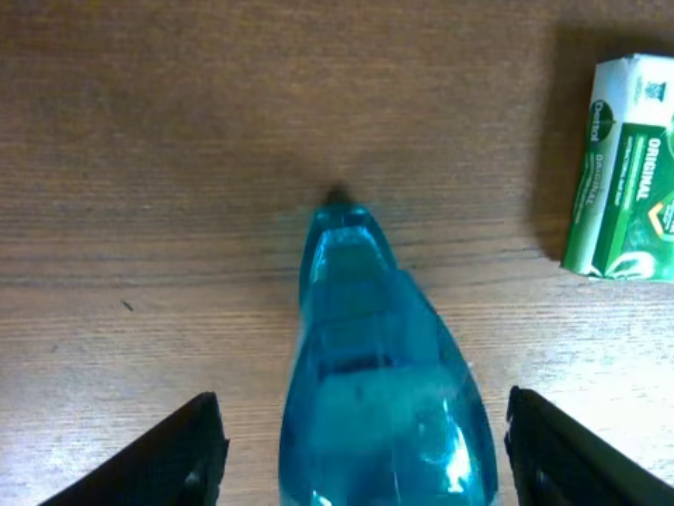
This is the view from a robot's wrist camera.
1. how far ahead of the gripper tips is the green packet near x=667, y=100 along its axis
Roughly is fine. Use a full sentence.
The approach depth from the fingertips to the green packet is about 11 cm.
2. tell me up or down in the wrist image to point at the green packet
Use a full sentence.
In the wrist camera image, pointing straight at the green packet requires the gripper to move up.
3. Operator check: the green packet left or right of TCP? Use a full sentence.
To center on the green packet, the arm must translate right.
